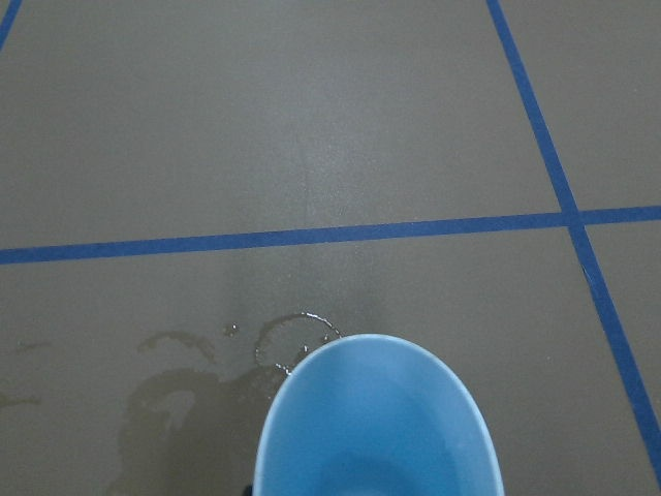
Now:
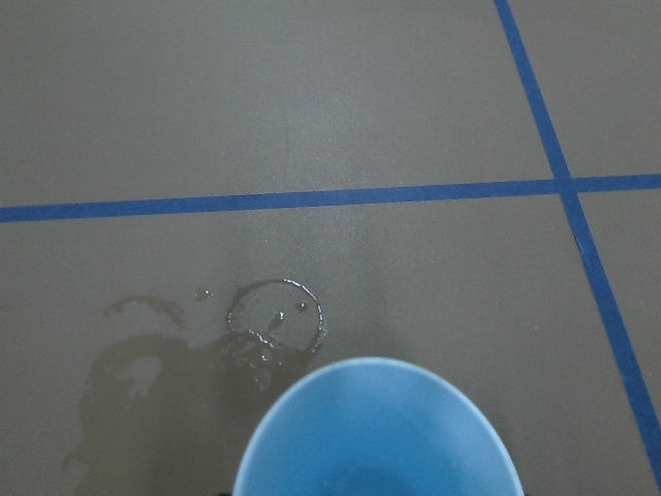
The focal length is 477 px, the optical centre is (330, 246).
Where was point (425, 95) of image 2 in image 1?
[436, 131]
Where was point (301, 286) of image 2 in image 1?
[323, 320]
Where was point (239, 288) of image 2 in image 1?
[265, 323]
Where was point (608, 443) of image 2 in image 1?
[620, 470]
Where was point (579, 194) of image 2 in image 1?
[586, 227]
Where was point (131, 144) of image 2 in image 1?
[158, 183]
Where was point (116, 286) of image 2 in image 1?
[149, 322]
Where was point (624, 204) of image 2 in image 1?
[629, 235]
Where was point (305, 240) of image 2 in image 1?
[326, 275]
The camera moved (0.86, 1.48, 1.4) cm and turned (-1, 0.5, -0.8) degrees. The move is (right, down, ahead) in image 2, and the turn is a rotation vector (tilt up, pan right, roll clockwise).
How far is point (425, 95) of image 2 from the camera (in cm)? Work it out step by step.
Match in image 1: (436, 131)
Lens distortion: small
With the camera's turn undone = (436, 131) rotated by (1, -0.5, 0.8) degrees = (434, 124)
Disparity in y = 124 - 95 = 29 px
Pixels from centre = 124 - 246 = -122 px
Depth = (focal length · move down - pixels from centre · move ahead) / disparity = (477 · 1.48 - (-122) · 1.4) / 29 = (705.96 - (-170.8)) / 29 = 876.76 / 29 = 30.2 cm
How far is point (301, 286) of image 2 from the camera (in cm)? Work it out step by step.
Match in image 1: (323, 320)
Lens distortion: small
With the camera's turn undone = (323, 320) rotated by (1, -0.5, 0.8) degrees = (318, 311)
Disparity in y = 311 - 286 = 25 px
Pixels from centre = 311 - 246 = 65 px
Depth = (focal length · move down - pixels from centre · move ahead) / disparity = (477 · 1.48 - 65 · 1.4) / 25 = (705.96 - 91) / 25 = 614.96 / 25 = 24.6 cm
